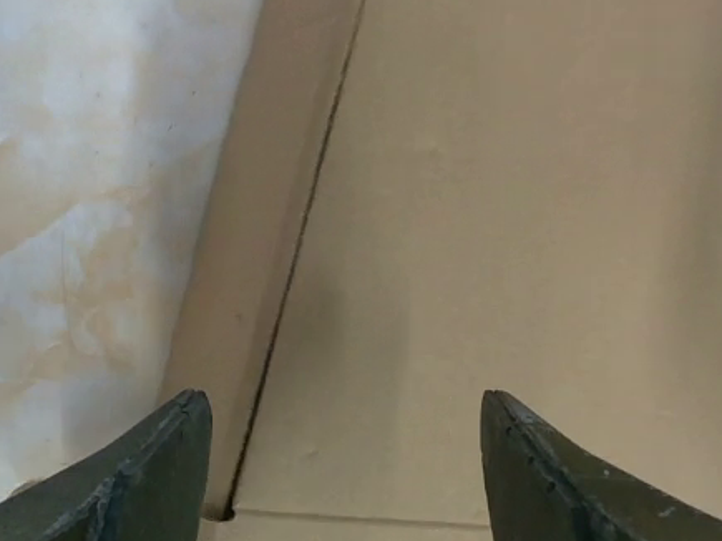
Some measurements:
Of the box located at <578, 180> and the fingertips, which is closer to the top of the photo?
The box located at <578, 180> is nearer the top of the photo than the fingertips.
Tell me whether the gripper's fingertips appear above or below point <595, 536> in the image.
The gripper's fingertips appear above point <595, 536> in the image.
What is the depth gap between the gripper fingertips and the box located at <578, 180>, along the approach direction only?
The along-axis distance from the fingertips to the box located at <578, 180> works out to 7.7 cm.
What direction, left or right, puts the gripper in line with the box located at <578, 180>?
To reach the box located at <578, 180>, the hand has to go right.
